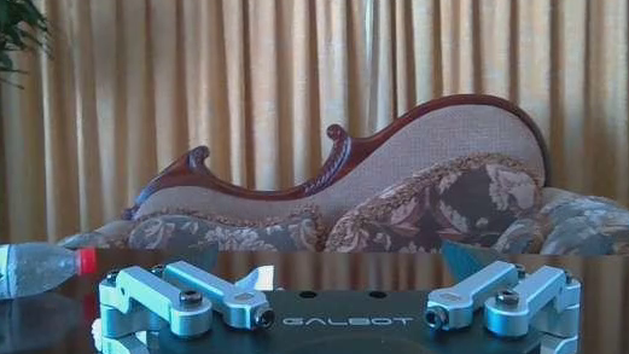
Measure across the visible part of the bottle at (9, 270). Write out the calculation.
Real size ≈ 5.8 cm
Edges: (7, 245), (13, 297)
Size in pixels = √((13 − 7)² + (297 − 245)²) = 52 px
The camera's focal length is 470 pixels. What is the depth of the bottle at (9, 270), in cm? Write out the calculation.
Depth = focal length × real size / size in pixels = 470 × 5.8 / 52 = 52.4 cm
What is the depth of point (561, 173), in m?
2.28
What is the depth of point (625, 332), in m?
0.43
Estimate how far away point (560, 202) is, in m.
1.49
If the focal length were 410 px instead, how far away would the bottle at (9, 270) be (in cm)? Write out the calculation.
Depth = focal length × real size / size in pixels = 410 × 5.8 / 52 = 45.7 cm
